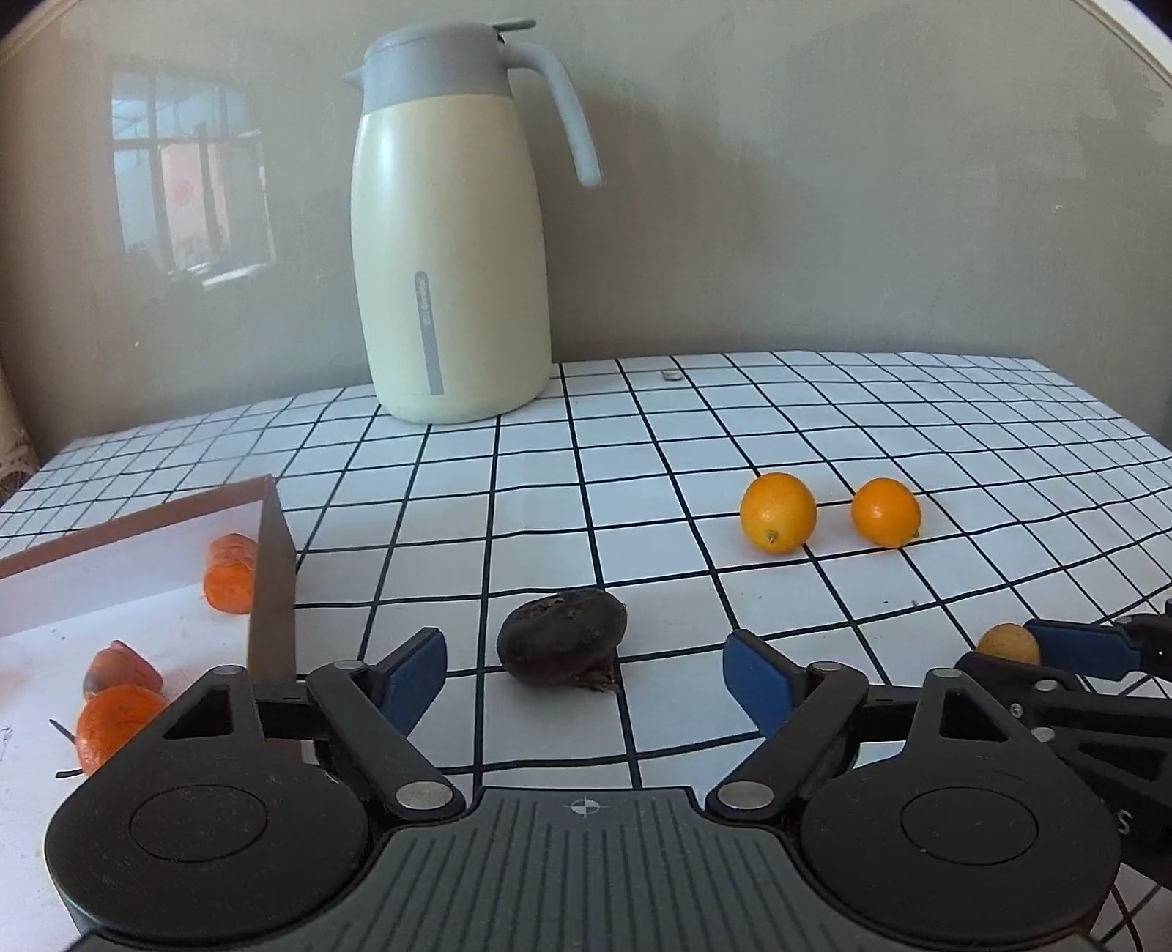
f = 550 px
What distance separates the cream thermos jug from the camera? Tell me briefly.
It's about 29.5 centimetres away.

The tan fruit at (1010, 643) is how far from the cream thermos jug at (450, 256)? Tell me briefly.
About 33.6 centimetres.

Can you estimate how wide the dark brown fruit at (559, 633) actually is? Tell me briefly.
Something like 4.0 centimetres.

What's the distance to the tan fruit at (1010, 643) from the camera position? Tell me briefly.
Approximately 14.4 centimetres.

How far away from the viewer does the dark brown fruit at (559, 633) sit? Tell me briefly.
Somewhere near 16.7 centimetres.

